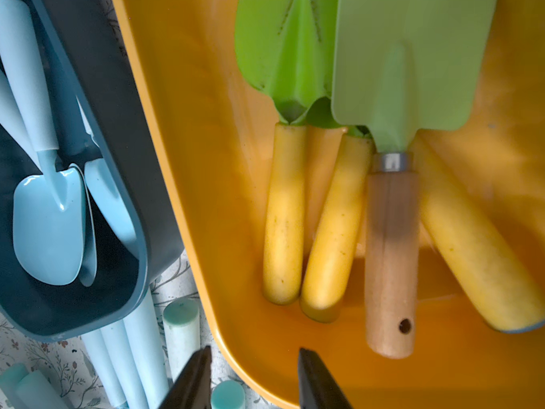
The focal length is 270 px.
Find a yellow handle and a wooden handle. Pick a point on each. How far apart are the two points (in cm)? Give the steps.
Yellow handle: at (494, 278), depth: about 11.5 cm
Wooden handle: at (393, 188), depth: about 11.9 cm
Offset in the image plane: about 5.5 cm
Depth offset = 11.9 - 11.5 = 0.4 cm
Total distance = sqrt(offset in the image plane^2 + depth offset^2) = sqrt(5.5^2 + 0.4^2) = 5.5 cm
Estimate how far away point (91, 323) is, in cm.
16.8
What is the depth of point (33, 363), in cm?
32.3
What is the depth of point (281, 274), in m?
0.159
